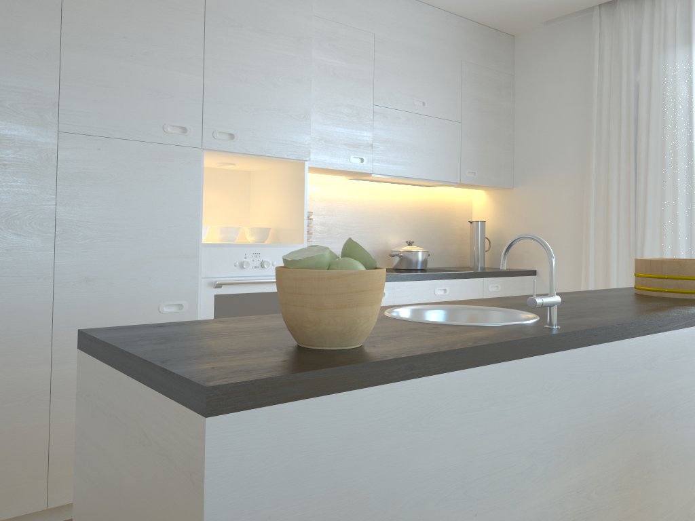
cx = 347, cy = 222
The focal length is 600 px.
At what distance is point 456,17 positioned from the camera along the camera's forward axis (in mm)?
4122

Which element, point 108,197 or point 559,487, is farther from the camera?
point 108,197

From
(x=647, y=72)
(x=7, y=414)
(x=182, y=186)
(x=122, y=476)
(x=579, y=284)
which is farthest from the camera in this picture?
(x=579, y=284)

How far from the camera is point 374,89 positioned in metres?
3.64

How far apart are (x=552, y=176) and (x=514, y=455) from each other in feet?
11.0

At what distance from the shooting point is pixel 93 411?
1146 millimetres

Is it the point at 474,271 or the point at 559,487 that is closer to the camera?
the point at 559,487

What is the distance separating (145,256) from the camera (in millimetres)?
2545

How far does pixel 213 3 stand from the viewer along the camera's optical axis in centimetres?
276

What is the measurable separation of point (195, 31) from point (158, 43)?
7.5 inches

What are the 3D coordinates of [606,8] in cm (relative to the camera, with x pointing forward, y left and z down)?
(392, -169, -140)

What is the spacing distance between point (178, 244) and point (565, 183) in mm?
2748

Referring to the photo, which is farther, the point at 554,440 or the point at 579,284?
the point at 579,284

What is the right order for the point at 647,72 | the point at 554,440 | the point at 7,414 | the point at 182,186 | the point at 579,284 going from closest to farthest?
the point at 554,440
the point at 7,414
the point at 182,186
the point at 647,72
the point at 579,284

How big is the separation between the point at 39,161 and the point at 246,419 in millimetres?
1879

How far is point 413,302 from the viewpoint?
3.54 metres

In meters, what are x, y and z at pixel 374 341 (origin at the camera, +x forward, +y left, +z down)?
(1.15, -0.05, 0.23)

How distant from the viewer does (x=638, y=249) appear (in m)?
3.64

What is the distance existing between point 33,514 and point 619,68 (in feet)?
12.9

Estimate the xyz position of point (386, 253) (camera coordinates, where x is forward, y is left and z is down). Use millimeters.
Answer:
(4209, -273, 216)

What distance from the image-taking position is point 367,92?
3.61 metres

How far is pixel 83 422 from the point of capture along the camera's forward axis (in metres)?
1.19

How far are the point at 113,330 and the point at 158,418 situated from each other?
15.6 inches
